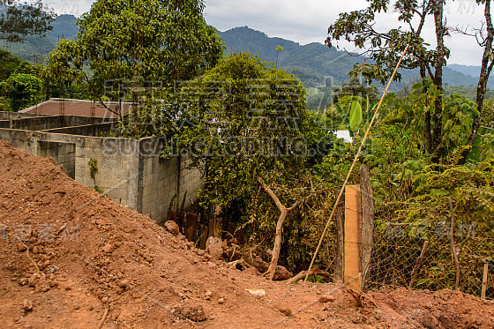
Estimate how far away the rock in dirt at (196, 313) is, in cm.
343.1
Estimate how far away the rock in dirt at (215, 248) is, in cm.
602.9
